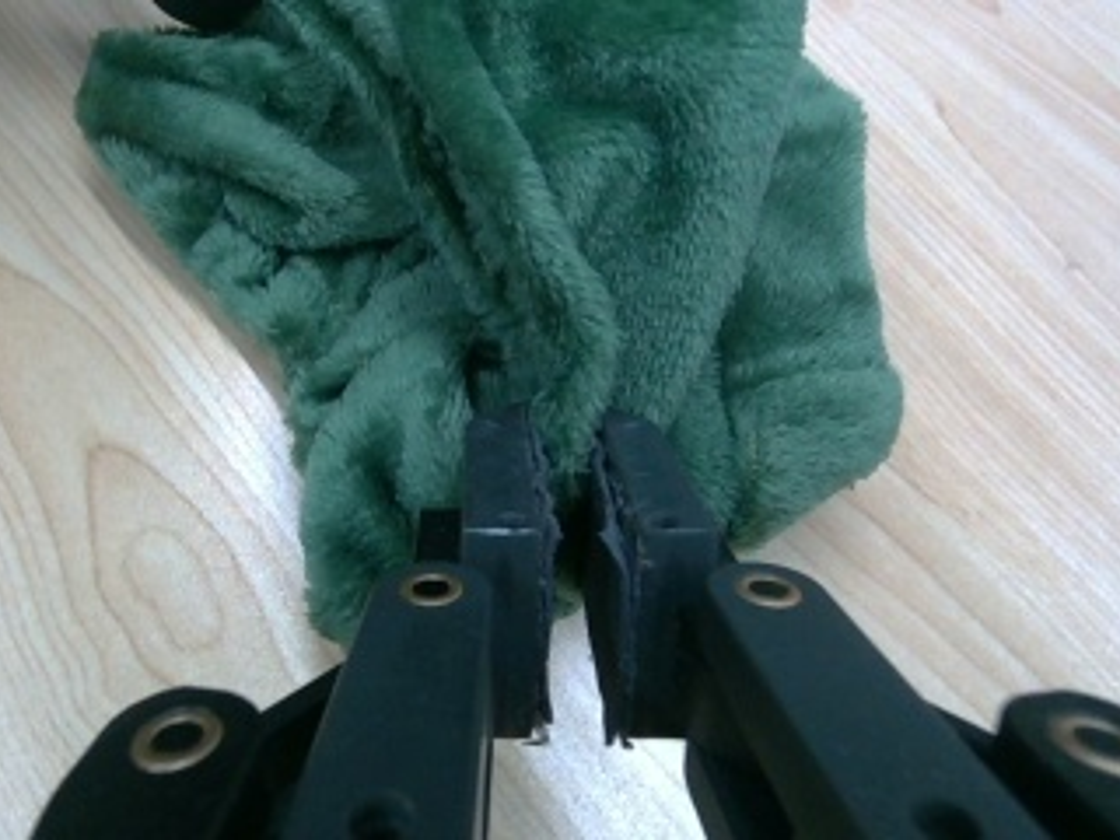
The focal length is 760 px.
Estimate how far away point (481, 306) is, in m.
0.112
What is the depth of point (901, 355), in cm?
17.3
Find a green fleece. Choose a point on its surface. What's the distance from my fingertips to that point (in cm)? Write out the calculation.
Where the fingertips would meet: at (552, 463), depth ≈ 11.2 cm
Green fleece: at (512, 201), depth ≈ 9.7 cm
Forward = object depth − fingertip depth = 9.7 − 11.2 = -1.5 cm
Right of the fingertips ≈ -0.6 cm
Down from the fingertips ≈ -3.4 cm
Total distance = √(forward² + right² + down²) = √((-1.5)² + (-0.6)² + (-3.4)²) = 3.8 cm
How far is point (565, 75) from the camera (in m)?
0.107
